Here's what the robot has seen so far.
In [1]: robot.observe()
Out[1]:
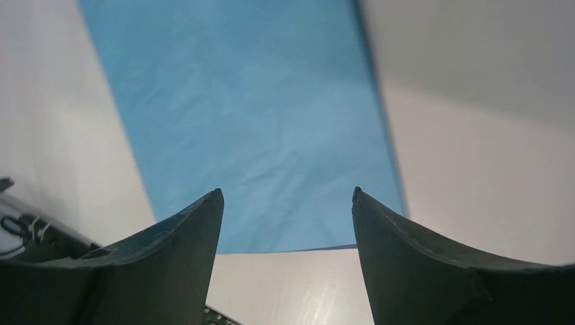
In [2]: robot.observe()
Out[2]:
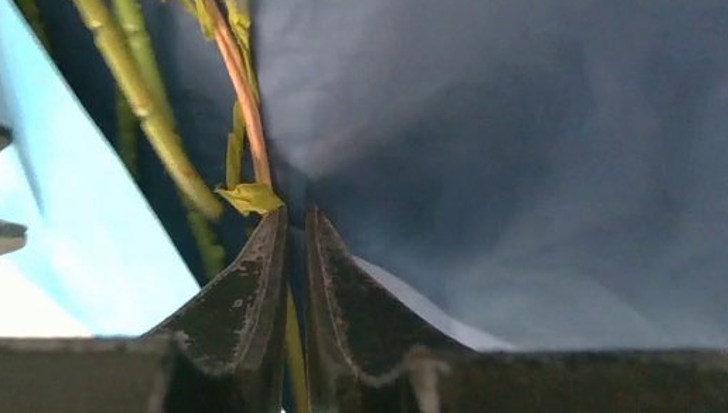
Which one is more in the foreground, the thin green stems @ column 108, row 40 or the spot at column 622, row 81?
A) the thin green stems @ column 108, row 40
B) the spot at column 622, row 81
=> B)
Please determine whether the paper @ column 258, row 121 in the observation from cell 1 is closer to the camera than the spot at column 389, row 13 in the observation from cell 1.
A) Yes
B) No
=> B)
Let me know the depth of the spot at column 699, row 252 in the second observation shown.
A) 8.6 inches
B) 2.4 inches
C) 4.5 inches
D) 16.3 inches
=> C)
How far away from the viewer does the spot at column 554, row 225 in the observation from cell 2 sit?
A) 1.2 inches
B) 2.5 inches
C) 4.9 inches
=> C)
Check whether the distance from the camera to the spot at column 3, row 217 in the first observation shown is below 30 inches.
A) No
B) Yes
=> B)
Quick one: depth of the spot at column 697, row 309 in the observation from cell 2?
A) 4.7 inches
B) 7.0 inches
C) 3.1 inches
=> A)
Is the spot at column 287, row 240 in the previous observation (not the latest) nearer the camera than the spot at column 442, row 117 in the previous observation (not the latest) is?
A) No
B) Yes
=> A)
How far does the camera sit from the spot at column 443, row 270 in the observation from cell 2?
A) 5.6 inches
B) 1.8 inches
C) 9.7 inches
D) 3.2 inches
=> A)
